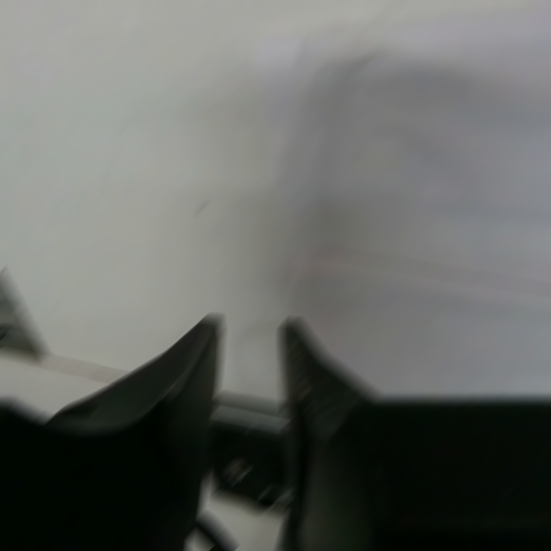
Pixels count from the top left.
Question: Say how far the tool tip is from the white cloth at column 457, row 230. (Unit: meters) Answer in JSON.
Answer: {"value_m": 0.092}

